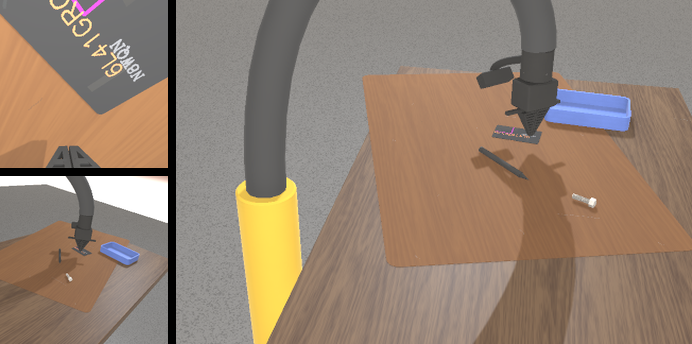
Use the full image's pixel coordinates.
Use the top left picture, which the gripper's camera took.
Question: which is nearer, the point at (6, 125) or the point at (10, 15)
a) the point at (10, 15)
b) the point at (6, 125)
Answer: a)

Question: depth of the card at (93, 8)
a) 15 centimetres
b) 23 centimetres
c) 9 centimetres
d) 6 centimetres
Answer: c)

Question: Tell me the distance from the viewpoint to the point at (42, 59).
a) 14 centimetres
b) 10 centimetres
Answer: b)

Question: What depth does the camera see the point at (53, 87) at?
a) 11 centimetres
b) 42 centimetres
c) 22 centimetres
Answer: a)

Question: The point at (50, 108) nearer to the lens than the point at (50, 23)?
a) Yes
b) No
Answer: b)

